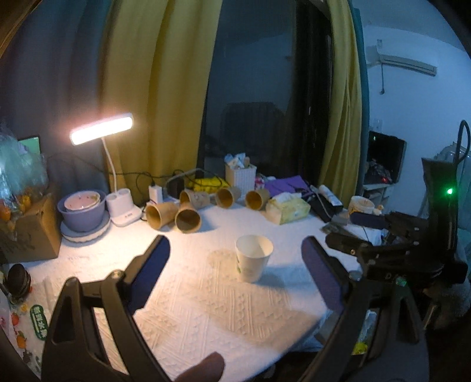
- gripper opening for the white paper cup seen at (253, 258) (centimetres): 5.8
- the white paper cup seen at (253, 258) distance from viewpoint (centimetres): 29.3
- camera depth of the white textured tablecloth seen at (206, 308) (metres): 0.264
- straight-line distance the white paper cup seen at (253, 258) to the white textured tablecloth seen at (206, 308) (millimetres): 127
